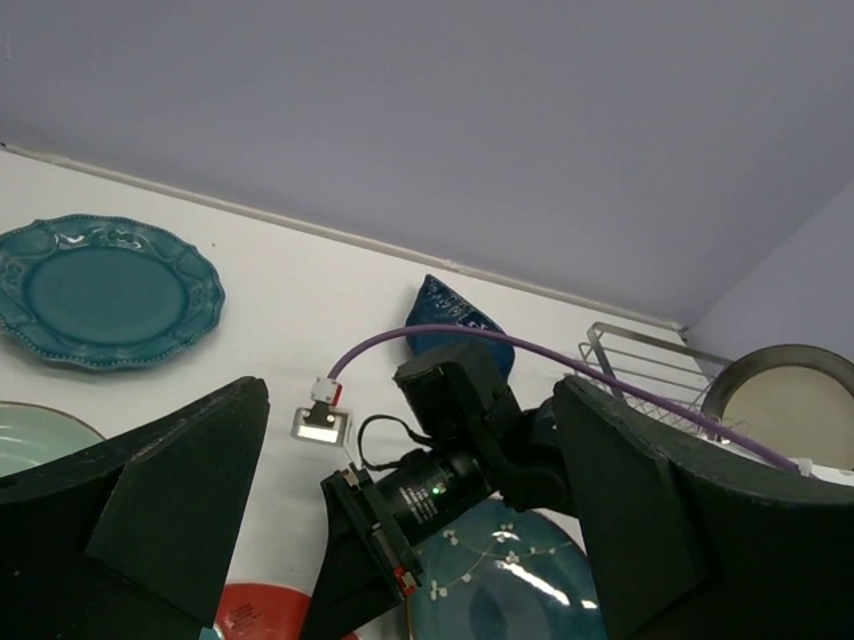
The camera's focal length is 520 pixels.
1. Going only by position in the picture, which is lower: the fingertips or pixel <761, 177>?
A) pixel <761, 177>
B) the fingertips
B) the fingertips
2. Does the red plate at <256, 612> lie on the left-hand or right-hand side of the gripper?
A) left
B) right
A) left
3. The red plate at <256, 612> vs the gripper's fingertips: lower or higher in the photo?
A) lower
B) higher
A) lower
